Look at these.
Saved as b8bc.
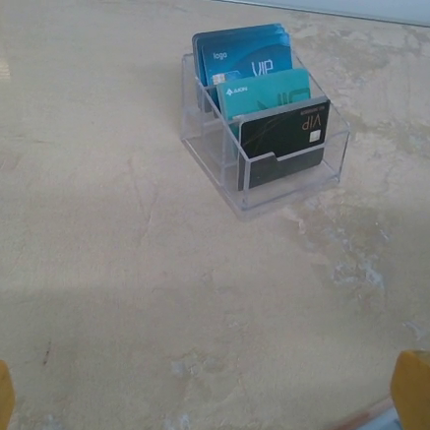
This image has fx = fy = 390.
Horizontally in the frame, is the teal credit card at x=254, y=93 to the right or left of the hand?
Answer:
right
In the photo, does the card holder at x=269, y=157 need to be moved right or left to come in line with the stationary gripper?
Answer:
left
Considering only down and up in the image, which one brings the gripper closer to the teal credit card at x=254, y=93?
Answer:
up
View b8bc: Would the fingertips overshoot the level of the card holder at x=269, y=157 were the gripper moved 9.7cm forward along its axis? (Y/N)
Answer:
N
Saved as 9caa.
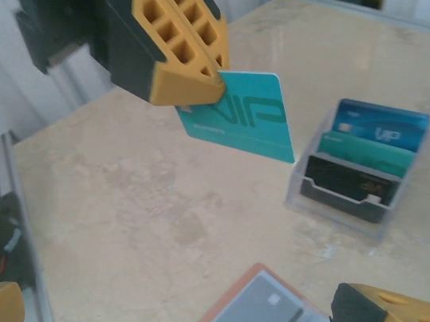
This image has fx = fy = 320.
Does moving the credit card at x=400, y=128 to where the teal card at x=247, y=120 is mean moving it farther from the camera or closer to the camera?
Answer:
closer
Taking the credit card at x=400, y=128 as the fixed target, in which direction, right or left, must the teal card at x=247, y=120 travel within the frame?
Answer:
right
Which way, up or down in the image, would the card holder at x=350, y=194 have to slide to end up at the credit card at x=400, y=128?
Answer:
up
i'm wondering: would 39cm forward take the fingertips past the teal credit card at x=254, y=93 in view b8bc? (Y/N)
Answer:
Y
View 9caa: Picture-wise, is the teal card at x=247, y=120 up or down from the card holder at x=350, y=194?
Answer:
up
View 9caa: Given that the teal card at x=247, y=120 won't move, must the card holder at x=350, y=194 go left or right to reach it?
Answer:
left
